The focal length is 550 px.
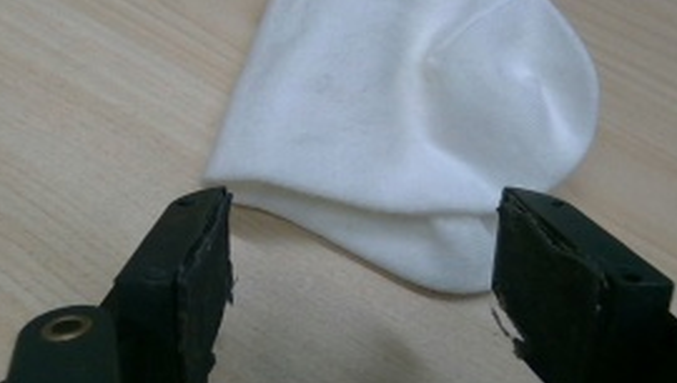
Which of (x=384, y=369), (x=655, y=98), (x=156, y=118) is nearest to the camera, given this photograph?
(x=384, y=369)

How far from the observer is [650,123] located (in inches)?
7.27

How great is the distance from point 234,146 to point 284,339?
0.150ft

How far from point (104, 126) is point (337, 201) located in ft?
0.21

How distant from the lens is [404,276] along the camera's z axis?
13.3 cm

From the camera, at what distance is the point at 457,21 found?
0.470 ft

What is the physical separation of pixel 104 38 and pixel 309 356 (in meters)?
0.11

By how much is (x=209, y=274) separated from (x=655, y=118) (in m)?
0.17

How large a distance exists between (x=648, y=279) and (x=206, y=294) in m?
0.06

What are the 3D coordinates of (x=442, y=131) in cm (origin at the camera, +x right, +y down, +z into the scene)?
(2.6, -1.5, 13.8)

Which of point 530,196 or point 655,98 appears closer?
point 530,196

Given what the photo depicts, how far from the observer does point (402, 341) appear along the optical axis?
12.7 cm

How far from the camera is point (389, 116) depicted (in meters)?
0.14

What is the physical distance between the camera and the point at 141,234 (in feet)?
0.42

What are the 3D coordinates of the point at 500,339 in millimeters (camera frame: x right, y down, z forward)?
(39, 36, 133)

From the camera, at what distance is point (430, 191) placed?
0.13 metres

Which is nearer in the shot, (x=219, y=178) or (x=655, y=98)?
(x=219, y=178)

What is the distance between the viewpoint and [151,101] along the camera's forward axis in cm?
14.7

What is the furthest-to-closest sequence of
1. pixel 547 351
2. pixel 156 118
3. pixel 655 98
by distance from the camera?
pixel 655 98, pixel 156 118, pixel 547 351

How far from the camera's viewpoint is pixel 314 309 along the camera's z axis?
0.13 metres

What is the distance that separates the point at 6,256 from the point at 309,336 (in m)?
0.07

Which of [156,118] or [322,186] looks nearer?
[322,186]

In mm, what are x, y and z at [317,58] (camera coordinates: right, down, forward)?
(-5, -33, 134)
